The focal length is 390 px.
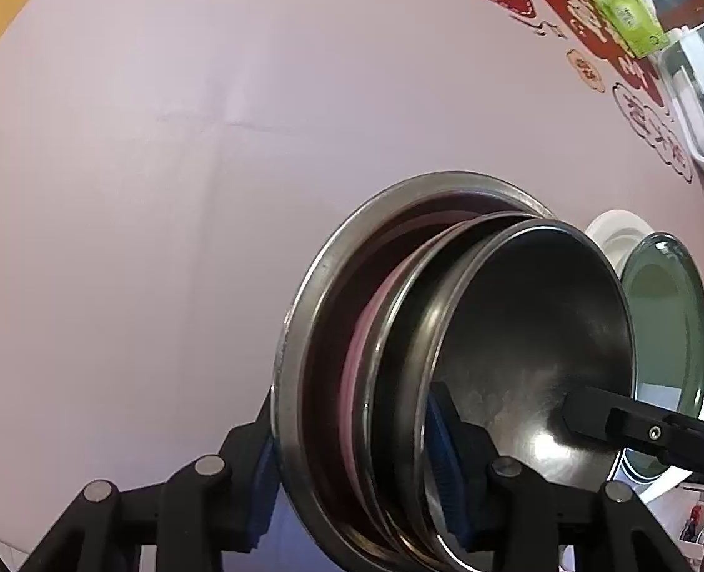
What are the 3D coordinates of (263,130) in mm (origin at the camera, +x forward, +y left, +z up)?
(163, 40, 71)

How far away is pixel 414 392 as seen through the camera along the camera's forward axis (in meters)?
0.077

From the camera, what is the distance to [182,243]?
14.4 centimetres

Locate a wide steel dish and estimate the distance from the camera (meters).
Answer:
(317, 325), 0.092 meters

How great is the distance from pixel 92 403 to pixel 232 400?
58mm

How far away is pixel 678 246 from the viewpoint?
209 millimetres

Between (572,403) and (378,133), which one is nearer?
(572,403)

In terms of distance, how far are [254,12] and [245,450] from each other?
0.710ft

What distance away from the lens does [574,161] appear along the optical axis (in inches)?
9.59

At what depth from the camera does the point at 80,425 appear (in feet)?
0.381

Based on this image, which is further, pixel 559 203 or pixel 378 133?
pixel 559 203

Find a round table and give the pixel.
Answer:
(155, 174)

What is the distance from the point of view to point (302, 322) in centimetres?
9.2

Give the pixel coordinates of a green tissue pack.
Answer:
(626, 15)

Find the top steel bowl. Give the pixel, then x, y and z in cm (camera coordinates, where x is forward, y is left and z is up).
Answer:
[530, 336], at (12.2, -6.2, -1.7)

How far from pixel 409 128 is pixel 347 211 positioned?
0.063 m

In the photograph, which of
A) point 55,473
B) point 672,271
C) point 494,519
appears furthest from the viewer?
point 672,271

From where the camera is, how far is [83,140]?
0.133 m

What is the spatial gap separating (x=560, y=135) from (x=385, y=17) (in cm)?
15.3

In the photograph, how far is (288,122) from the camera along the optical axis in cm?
16.8

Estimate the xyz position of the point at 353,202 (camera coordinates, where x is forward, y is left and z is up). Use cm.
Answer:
(17.2, -0.1, 3.8)
